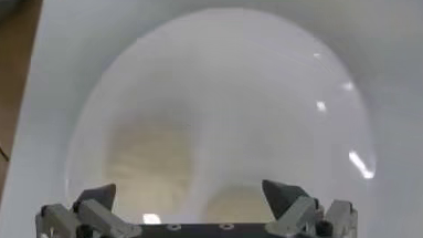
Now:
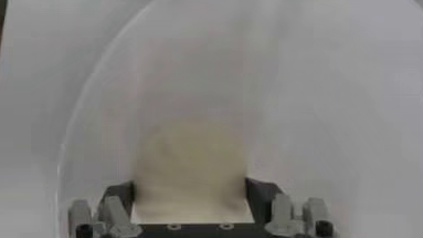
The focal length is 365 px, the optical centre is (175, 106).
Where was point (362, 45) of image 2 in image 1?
[285, 76]
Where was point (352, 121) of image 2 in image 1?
[277, 130]
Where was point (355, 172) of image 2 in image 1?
[277, 168]
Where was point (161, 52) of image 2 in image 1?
[139, 76]
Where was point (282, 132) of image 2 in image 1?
[224, 136]
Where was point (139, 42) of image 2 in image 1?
[123, 68]
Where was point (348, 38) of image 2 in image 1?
[275, 70]
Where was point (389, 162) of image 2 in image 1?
[303, 162]
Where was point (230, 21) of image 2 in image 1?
[189, 55]
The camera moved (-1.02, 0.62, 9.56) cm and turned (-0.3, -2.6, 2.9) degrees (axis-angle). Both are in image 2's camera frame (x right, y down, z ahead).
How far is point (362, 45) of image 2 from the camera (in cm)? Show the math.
Same point in image 1: (285, 76)
Lens distortion: small
With the camera's turn undone = (285, 76) rotated by (0.3, 2.6, -2.9) degrees = (302, 68)
Parallax in x = 302 - 362 = -60 px
Pixels from centre = 302 - 175 = 127 px
Depth = (focal length · move right - pixels from centre · move ahead) / parallax = (365 · (-1.02) - 127 · 9.56) / (-60) = (-372.3 - 1214.12) / (-60) = -1586.42 / (-60) = 26.4 cm
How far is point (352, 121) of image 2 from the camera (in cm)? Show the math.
Same point in image 1: (277, 130)
Lens distortion: small
With the camera's turn undone = (277, 130) rotated by (0.3, 2.6, -2.9) degrees = (296, 123)
Parallax in x = 296 - 352 = -56 px
Pixels from centre = 296 - 175 = 121 px
Depth = (focal length · move right - pixels from centre · move ahead) / parallax = (365 · (-1.02) - 121 · 9.56) / (-56) = (-372.3 - 1156.76) / (-56) = -1529.06 / (-56) = 27.3 cm
